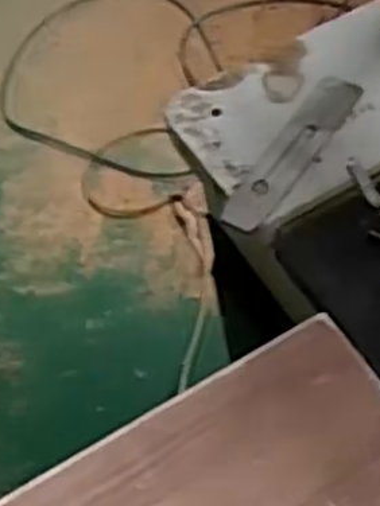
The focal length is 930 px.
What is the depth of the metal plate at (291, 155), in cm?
78.0
